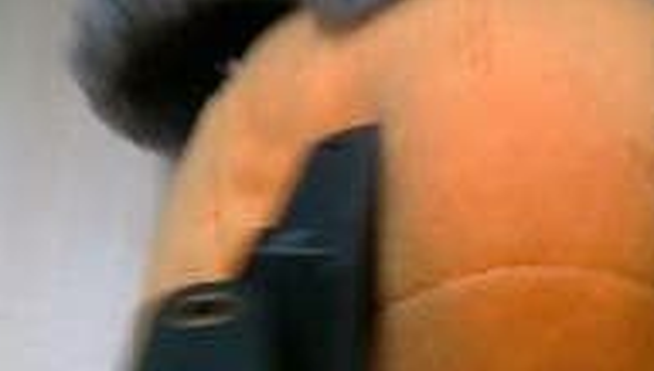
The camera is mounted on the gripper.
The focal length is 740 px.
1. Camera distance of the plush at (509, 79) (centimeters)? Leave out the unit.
8.4
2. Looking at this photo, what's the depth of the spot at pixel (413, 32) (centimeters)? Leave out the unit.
9.1
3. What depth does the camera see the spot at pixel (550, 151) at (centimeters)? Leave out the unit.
8.0
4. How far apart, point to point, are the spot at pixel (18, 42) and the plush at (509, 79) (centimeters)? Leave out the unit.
22.2
